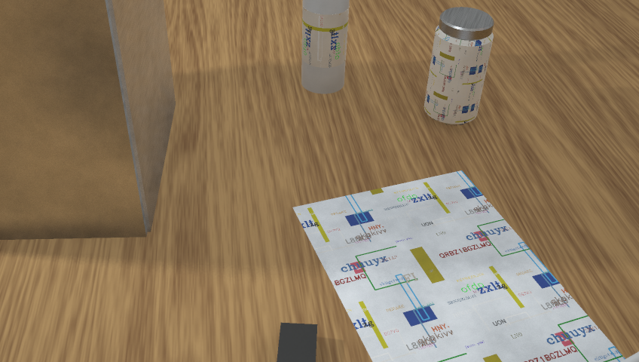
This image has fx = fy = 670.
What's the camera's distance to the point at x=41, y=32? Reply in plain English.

In camera coordinates, the point at x=41, y=32 has a depth of 54.2 cm.

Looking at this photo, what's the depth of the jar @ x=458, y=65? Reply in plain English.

The jar @ x=458, y=65 has a depth from the camera of 80.7 cm.

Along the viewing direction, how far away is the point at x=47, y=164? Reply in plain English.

From the look of it, the point at x=47, y=164 is 62.3 cm from the camera.

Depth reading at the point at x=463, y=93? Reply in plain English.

In this image, the depth of the point at x=463, y=93 is roughly 83.0 cm.

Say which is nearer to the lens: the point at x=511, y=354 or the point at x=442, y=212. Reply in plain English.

The point at x=511, y=354 and the point at x=442, y=212 differ in depth, and the closer of them is the point at x=511, y=354.

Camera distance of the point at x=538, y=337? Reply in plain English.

Seen from the camera, the point at x=538, y=337 lies at a depth of 60.2 cm.

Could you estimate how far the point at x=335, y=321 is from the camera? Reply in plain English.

From the look of it, the point at x=335, y=321 is 60.9 cm from the camera.

